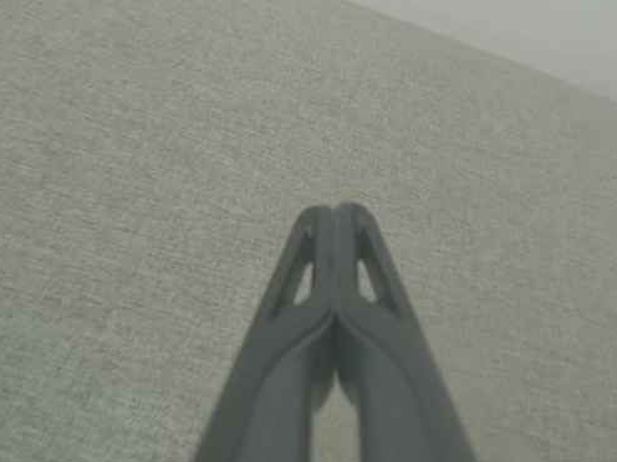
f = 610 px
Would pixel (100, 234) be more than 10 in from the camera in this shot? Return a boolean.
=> False
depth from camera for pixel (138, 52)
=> Close to 29.3 cm.
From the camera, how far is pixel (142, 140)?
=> About 25.2 cm from the camera.
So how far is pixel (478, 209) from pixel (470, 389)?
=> Around 9.6 cm, point to point.
